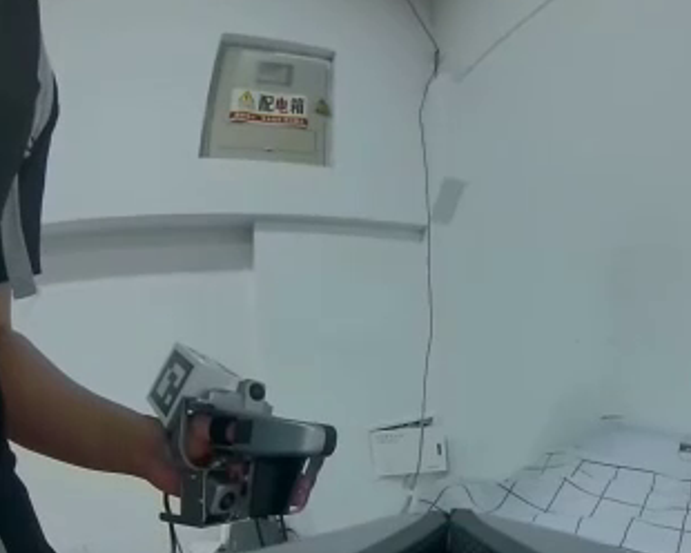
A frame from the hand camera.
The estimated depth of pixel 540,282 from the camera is eighty-seven centimetres.
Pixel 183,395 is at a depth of twenty-seven centimetres.
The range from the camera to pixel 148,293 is one hundred eighteen centimetres.
